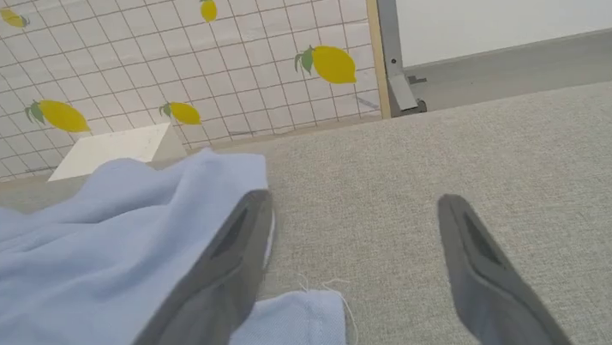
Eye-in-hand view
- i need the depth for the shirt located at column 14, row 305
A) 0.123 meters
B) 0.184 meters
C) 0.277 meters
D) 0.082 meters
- C
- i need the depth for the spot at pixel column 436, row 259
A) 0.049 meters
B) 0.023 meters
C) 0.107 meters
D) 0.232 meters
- D
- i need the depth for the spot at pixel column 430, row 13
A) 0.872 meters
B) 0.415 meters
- A
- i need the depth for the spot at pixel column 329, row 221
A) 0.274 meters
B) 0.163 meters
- A
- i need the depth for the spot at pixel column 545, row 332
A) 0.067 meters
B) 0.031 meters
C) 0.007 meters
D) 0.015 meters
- A
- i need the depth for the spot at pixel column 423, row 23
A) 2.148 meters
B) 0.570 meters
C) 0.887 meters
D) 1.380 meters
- C
